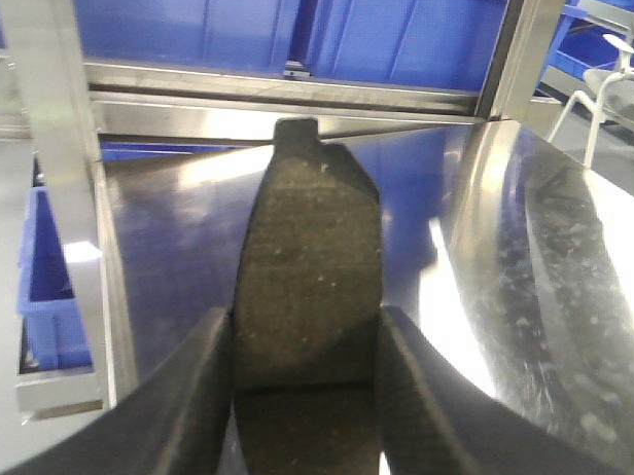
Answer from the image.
### From where this photo was taken, how far away is the steel bench at (524, 248) in cm?
53.3 cm.

### What depth would a depth sensor at the camera report for the surface at (331, 260) in cm?
11.3 cm.

### In this picture, how far from the camera is the surface at (151, 223) in cm?
50.1 cm.

### Report the depth value at the surface at (488, 411). I need it in cm.
7.7 cm.

### What is the Euclidean distance between the surface at (593, 258) and the surface at (82, 368) in cm?
77.0 cm.

